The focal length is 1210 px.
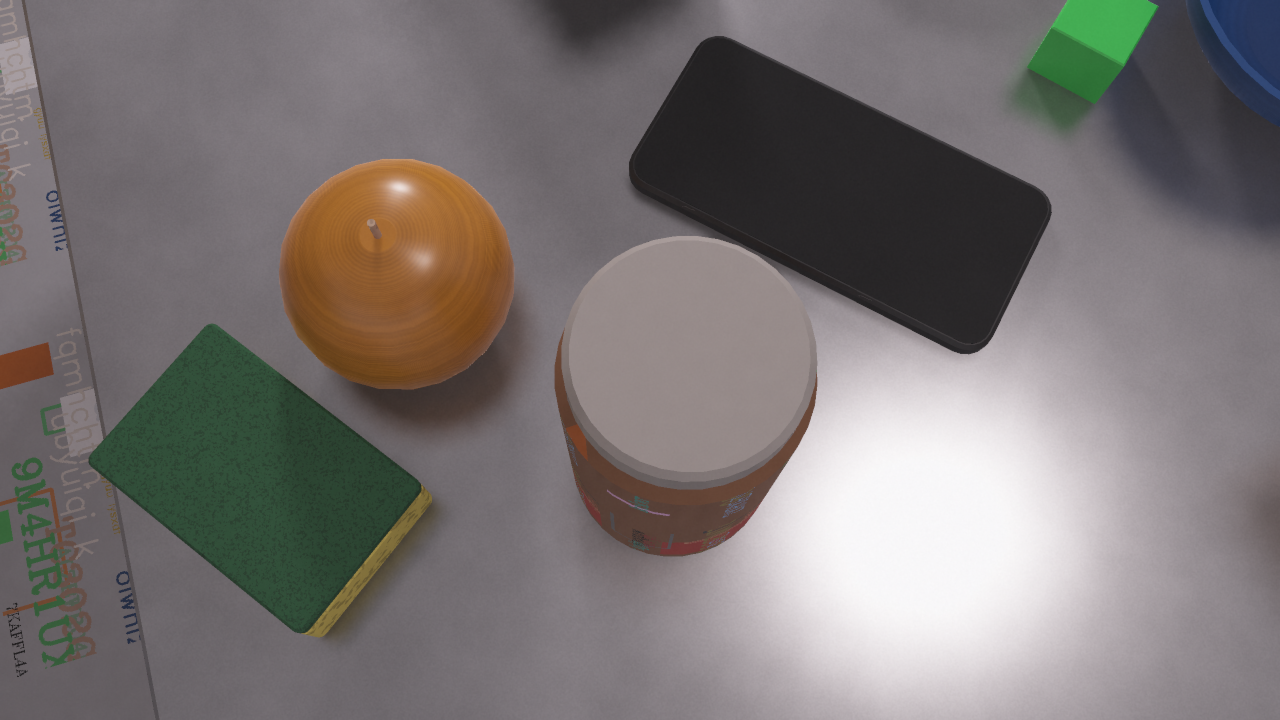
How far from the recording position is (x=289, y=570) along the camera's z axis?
1.271ft

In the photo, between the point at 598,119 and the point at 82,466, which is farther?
the point at 82,466

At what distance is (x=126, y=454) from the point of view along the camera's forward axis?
0.397 metres

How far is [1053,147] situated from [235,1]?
325 mm

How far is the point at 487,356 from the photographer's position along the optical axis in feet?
1.437

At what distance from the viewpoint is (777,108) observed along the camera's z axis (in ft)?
1.501

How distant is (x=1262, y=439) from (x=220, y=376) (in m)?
0.366

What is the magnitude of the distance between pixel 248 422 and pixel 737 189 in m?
0.192

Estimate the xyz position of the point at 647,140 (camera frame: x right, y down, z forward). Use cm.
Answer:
(0.3, -8.2, 45.3)

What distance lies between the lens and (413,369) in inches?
15.28

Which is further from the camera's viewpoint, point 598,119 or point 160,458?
point 598,119

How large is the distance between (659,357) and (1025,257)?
0.664ft

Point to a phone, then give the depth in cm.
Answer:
[842,193], 44.8 cm

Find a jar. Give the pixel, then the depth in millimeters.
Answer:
(683, 391), 295 millimeters

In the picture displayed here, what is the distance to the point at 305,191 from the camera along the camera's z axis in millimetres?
455

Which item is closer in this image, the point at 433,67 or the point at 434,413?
the point at 434,413

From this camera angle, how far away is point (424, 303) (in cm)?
37.5

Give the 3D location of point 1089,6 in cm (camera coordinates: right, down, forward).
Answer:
(16.6, -13.1, 44.6)

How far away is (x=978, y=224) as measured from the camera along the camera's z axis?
44.5cm
